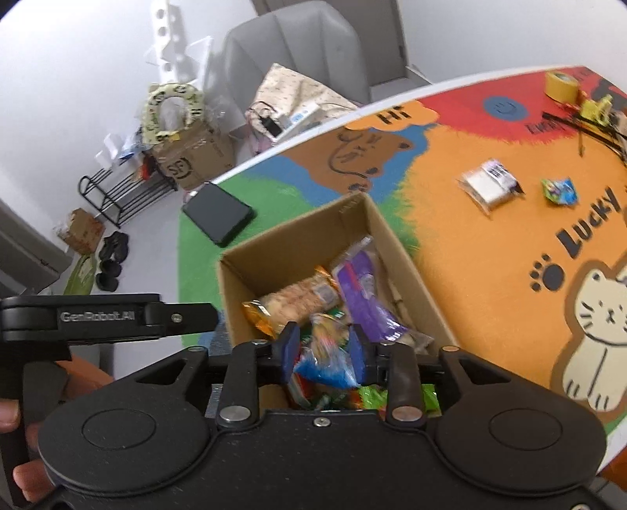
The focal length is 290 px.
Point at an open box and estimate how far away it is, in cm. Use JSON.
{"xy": [298, 235], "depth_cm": 27.5}
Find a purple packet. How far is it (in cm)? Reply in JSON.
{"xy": [365, 298], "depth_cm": 25.7}
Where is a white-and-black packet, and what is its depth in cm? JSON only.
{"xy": [490, 186], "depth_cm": 31.0}
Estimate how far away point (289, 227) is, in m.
0.262
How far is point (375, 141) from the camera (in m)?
0.435
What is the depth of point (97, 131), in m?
1.397
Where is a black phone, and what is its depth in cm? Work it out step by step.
Position in the image: (220, 214)
Edge pixels: (200, 230), (233, 195)
Size in the image = sqrt((233 - 200)**2 + (230 - 195)**2) = 48 px
Real size ~ 7.6 cm
Depth = focal length * real size / size in the image = 290 * 7.6 / 48 = 45.9 cm
